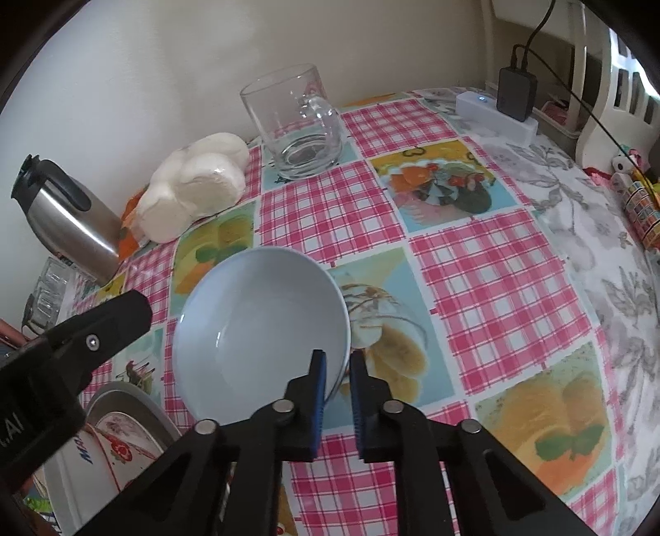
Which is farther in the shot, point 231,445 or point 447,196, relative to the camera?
point 447,196

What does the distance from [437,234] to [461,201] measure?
4.6 cm

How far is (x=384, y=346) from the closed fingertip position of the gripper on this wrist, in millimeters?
45

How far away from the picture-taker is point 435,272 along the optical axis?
173mm

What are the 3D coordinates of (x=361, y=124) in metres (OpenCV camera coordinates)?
(0.037, -0.224, 0.289)

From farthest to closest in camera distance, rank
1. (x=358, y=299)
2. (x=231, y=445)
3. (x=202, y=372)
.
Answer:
(x=358, y=299) > (x=202, y=372) > (x=231, y=445)

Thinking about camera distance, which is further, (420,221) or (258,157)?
(258,157)

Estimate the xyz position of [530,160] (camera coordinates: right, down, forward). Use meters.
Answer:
(0.228, -0.152, 0.199)

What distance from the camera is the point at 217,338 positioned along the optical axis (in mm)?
157

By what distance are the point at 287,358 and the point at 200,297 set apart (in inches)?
2.77

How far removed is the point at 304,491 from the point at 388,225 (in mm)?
210

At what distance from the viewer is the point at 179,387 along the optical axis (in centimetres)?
12.6

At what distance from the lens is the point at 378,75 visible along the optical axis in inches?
12.62

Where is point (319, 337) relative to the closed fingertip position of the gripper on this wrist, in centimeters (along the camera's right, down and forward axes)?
(-0.9, -1.1, 0.6)

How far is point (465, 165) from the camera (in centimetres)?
21.2

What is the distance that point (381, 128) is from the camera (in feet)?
0.89

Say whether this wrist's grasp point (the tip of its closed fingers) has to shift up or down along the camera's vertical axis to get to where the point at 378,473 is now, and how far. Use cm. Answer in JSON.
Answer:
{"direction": "down", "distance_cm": 7.7}

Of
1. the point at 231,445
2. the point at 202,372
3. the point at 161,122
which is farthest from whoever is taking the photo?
the point at 161,122

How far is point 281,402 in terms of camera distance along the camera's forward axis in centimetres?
7.8

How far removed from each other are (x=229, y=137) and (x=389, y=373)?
0.30 metres

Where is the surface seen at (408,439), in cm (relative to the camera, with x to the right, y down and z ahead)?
(2.1, 4.2, 6.1)

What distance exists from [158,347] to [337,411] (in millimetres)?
195

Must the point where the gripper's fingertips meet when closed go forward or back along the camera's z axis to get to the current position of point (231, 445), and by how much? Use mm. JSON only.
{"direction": "back", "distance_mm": 66}

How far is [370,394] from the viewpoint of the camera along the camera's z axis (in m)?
0.09

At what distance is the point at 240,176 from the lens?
9.72 inches

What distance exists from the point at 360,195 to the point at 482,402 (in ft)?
0.65
